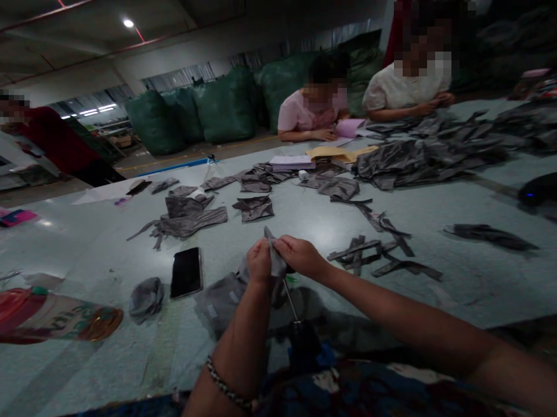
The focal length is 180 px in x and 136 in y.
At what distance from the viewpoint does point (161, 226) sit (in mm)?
566

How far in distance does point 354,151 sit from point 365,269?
2.163 ft

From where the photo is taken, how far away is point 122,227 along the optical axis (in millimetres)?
666

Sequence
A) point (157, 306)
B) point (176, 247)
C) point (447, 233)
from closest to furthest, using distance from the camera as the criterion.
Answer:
point (157, 306)
point (447, 233)
point (176, 247)

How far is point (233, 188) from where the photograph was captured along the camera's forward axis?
80.5cm

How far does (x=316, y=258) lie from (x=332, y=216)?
0.294 metres

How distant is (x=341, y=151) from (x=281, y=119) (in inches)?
23.35

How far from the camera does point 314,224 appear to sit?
0.549m

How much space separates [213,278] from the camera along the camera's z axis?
0.435m

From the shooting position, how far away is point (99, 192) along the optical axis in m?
1.071

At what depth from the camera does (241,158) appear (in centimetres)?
117.8

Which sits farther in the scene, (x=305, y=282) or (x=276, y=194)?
(x=276, y=194)

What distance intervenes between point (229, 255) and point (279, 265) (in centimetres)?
23.3

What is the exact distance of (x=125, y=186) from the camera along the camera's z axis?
1057 millimetres

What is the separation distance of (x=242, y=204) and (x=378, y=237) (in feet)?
1.397

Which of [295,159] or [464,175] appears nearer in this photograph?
[464,175]

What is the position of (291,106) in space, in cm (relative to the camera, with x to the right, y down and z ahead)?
(7.5, -81.2, 104.7)

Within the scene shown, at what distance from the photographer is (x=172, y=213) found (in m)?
0.624

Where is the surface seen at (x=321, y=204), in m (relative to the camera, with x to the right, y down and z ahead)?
(0.142, -0.019, 0.615)

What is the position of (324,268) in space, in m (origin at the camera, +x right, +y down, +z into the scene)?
(0.069, 0.122, 0.289)

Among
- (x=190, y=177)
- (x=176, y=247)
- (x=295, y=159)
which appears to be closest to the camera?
(x=176, y=247)

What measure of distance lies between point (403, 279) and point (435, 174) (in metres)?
0.475

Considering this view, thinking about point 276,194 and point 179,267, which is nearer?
point 179,267
